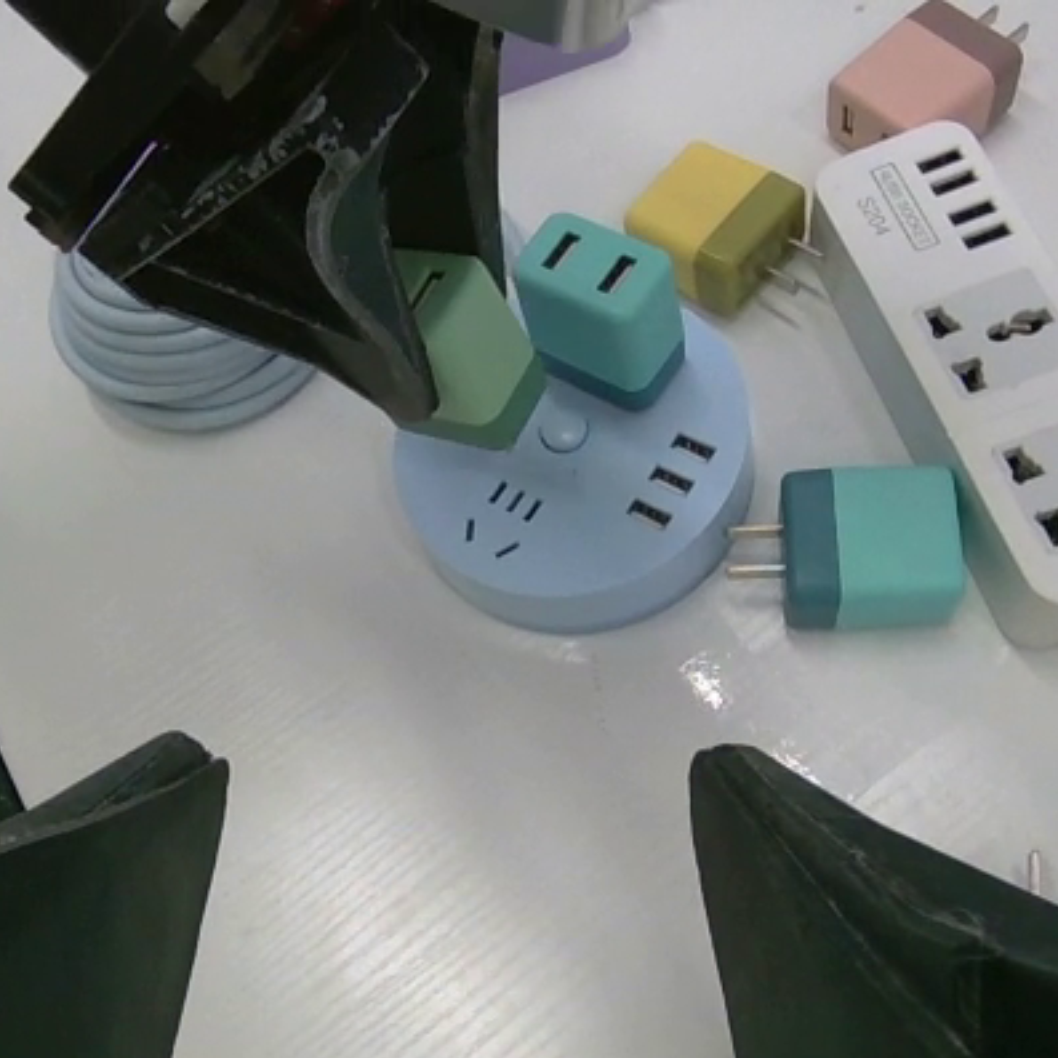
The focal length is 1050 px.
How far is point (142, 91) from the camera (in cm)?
15.8
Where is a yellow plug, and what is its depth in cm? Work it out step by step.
Position in the image: (723, 214)
Edges: (667, 171), (793, 289)
Size in pixels = √((793 - 667)² + (289 - 171)²) = 173 px
Real size ≈ 5.8 cm
Distance = focal length · real size / size in pixels = 1050 · 5.8 / 173 = 35.2 cm
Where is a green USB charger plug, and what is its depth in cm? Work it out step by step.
Position in the image: (870, 534)
Edges: (846, 467), (846, 627)
Size in pixels = 627 - 467 = 160 px
Real size ≈ 4.4 cm
Distance = focal length · real size / size in pixels = 1050 · 4.4 / 160 = 28.9 cm
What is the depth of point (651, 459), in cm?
30.0
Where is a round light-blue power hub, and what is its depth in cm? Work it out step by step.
Position in the image: (574, 531)
Edges: (435, 562), (750, 429)
Size in pixels = √((750 - 435)² + (562 - 429)²) = 342 px
Real size ≈ 9.7 cm
Distance = focal length · real size / size in pixels = 1050 · 9.7 / 342 = 29.8 cm
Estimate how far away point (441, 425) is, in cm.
25.9
